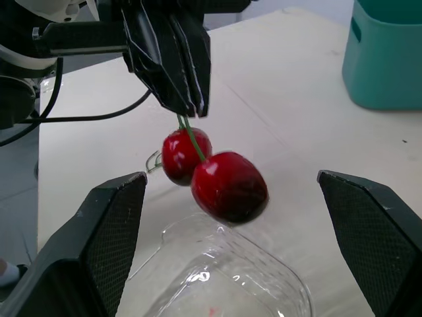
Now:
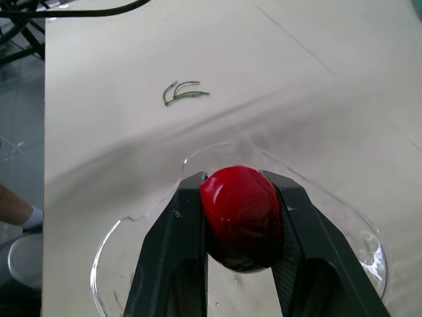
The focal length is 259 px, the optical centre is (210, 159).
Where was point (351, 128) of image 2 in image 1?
[298, 197]
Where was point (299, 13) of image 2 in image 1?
[259, 97]
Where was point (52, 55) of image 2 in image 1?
[50, 129]
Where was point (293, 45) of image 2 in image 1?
[254, 125]
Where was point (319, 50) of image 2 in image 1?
[274, 130]
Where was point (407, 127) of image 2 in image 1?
hidden
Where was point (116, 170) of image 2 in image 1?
hidden
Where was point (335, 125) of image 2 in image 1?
[286, 195]
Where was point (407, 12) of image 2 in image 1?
[339, 100]
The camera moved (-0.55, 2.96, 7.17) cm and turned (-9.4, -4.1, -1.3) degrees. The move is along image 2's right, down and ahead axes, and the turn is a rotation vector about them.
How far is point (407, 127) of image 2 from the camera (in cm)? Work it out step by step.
Match in image 1: hidden, so can't triangulate
Depth by eye ≈ 25.4 cm
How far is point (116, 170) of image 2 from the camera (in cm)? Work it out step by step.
Match in image 1: hidden, so can't triangulate
Depth by eye ≈ 28.5 cm
